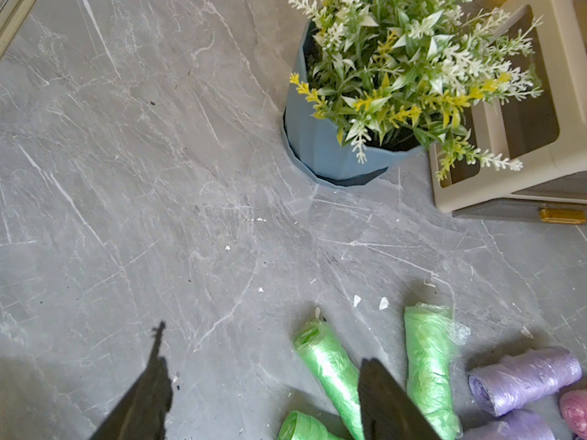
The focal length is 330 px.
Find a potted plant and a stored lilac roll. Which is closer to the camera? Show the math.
Potted plant: pixel (402, 59), depth ~ 22.0 cm
Stored lilac roll: pixel (531, 374), depth ~ 31.5 cm
Compare the depths: 22.0 < 31.5
Closer: potted plant
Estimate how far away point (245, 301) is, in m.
0.320
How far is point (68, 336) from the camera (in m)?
0.289
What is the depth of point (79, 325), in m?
0.292
